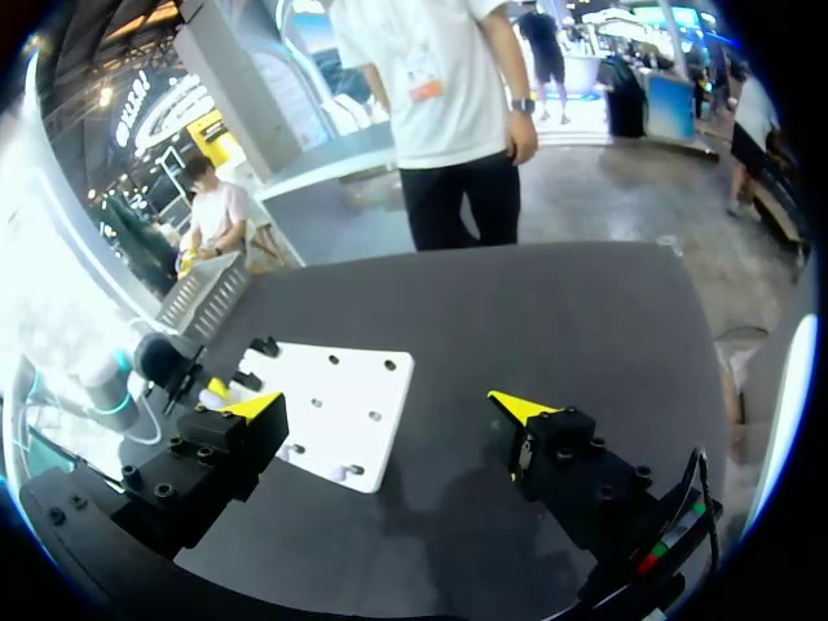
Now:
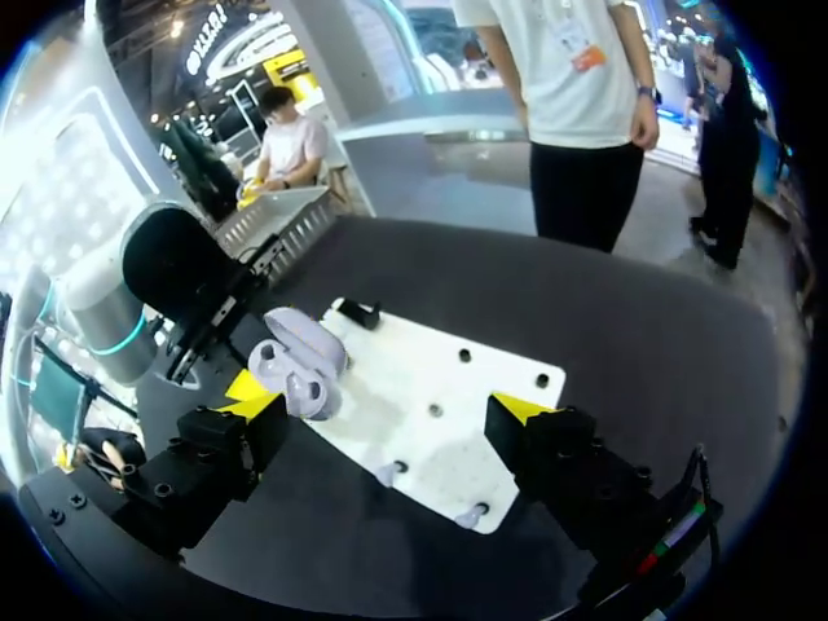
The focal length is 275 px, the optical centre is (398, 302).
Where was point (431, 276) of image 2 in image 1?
[315, 307]
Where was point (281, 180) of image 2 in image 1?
[213, 247]
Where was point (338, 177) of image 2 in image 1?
[267, 235]
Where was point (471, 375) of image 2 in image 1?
[342, 373]
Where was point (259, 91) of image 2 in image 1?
[185, 156]
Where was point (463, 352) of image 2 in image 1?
[331, 357]
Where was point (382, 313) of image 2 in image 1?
[278, 343]
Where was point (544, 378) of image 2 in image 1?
[390, 363]
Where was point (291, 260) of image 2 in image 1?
[221, 318]
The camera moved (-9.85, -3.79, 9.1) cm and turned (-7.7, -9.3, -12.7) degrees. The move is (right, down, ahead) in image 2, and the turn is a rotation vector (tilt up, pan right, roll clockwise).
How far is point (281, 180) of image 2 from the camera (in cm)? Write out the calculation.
In image 1: (213, 247)
Lens distortion: too large to triangulate
Depth ≈ 126.1 cm
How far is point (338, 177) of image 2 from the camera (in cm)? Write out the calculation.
In image 1: (267, 235)
Lens distortion: too large to triangulate
Depth ≈ 193.1 cm
